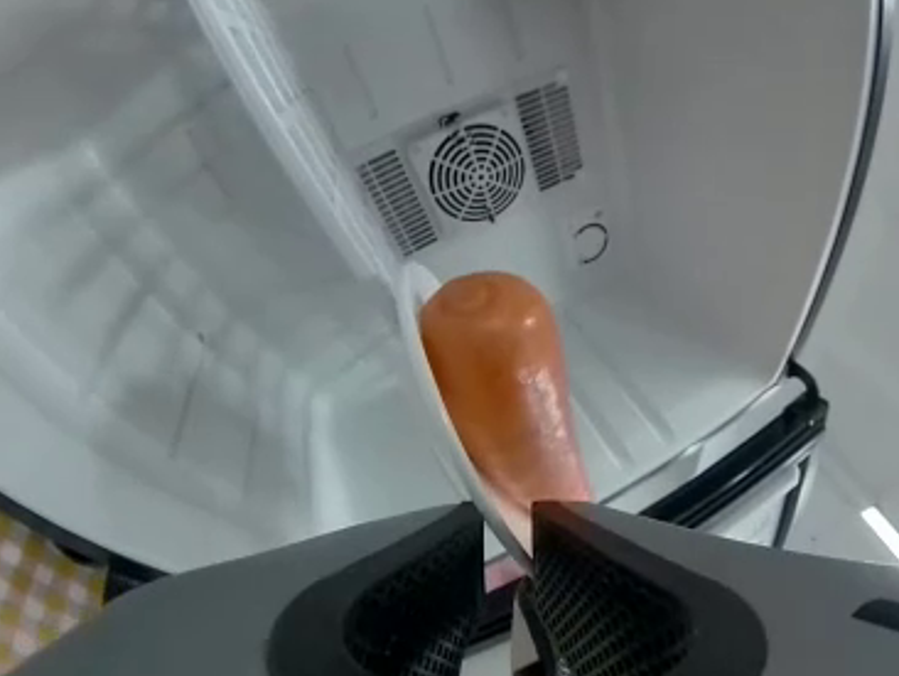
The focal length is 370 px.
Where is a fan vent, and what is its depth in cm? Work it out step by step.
Position in the image: (475, 168)
Opposite edges: (439, 208), (512, 135)
Apparent size = sqrt((512 - 439)**2 + (208 - 135)**2) = 103 px
Physical size ~ 8.4 cm
Distance = focal length * physical size / apparent size = 370 * 8.4 / 103 = 30.2 cm
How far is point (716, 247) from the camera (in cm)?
27.0
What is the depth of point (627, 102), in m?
0.28
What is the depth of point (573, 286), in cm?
40.6
